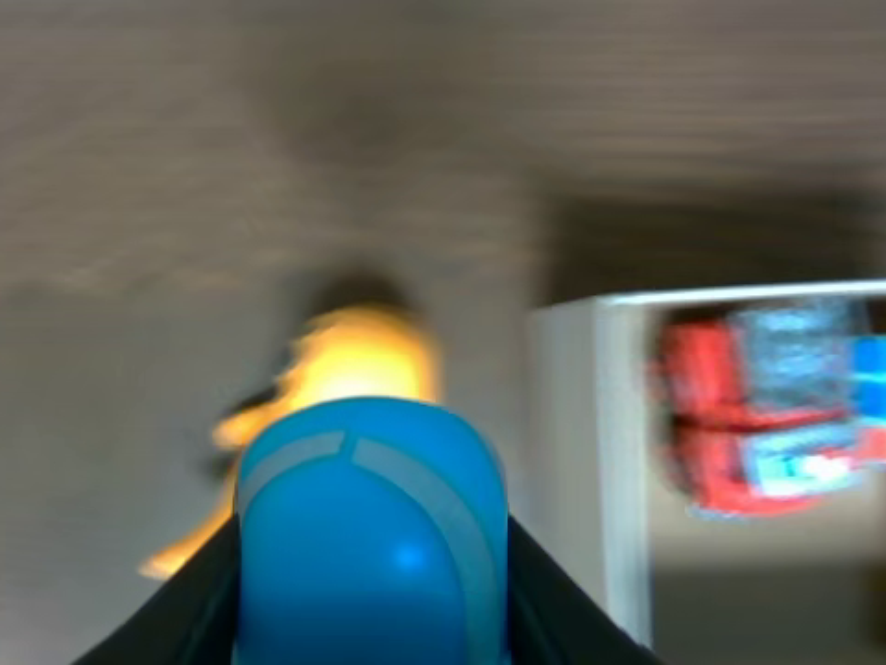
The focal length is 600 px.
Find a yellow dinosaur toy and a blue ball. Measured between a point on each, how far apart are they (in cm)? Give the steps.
Yellow dinosaur toy: pixel (366, 353), depth ≈ 26.0 cm
Blue ball: pixel (370, 483), depth ≈ 7.0 cm
Offset across the image ≈ 0.8 cm
Depth offset = 26.0 − 7.0 = 19.0 cm
Straight-line distance = √(offset across the image² + depth offset²) = √(0.8² + 19.0²) = 19.0 cm
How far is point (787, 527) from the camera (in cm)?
31.8
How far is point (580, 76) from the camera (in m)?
0.323
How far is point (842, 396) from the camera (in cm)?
25.5
